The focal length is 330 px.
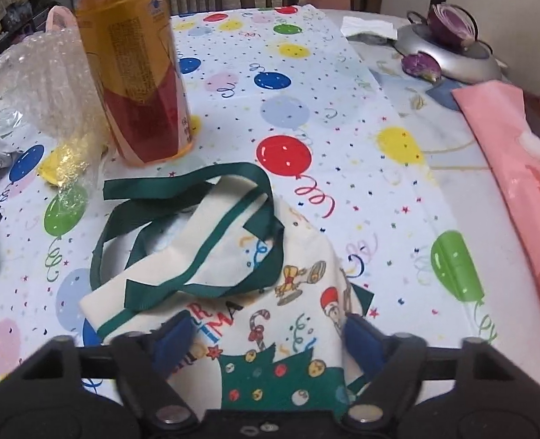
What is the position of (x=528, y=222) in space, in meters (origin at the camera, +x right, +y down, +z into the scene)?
(0.202, -0.003, 0.198)

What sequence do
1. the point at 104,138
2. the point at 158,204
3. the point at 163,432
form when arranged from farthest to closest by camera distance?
1. the point at 104,138
2. the point at 158,204
3. the point at 163,432

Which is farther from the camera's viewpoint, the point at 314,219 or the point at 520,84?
the point at 520,84

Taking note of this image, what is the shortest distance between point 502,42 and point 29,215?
29.17 inches

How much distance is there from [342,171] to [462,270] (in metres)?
0.12

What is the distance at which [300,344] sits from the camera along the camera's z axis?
0.404ft

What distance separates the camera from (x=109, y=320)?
153mm

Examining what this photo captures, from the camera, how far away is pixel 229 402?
12.0 cm

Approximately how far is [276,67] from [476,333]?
0.34 m

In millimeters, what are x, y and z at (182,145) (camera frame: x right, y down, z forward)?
(-71, -61, 257)

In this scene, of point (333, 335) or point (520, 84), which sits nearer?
point (333, 335)

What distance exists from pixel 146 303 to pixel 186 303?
22mm

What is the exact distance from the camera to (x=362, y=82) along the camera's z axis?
0.34m

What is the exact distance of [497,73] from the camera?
14.31 inches

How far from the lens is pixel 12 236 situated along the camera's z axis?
0.22m

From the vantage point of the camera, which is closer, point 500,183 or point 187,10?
point 500,183

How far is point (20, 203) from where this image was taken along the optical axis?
24.1 cm

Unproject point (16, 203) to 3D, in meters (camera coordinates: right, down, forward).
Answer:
(-0.239, -0.020, 0.242)

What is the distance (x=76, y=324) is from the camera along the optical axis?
173mm

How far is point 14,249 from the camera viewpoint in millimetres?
209

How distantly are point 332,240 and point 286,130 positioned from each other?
0.389ft

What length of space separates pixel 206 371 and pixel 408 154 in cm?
23.0

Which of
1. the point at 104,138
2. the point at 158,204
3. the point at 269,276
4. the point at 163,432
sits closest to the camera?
the point at 163,432
